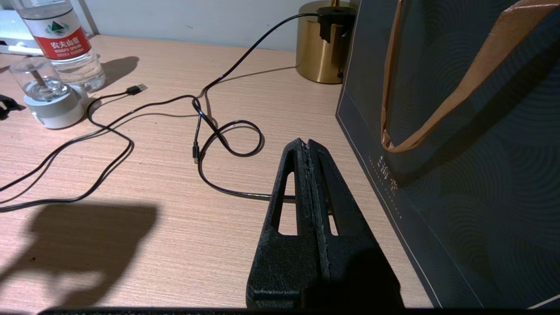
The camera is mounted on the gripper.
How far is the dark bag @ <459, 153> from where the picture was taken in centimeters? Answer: 20.4 centimetres.
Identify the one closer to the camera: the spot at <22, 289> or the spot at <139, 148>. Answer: The spot at <22, 289>.
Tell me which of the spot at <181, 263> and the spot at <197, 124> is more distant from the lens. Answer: The spot at <197, 124>.
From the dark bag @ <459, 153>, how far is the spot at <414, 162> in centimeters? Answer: 5.5 centimetres.
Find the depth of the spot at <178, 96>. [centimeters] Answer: 46.7 centimetres.
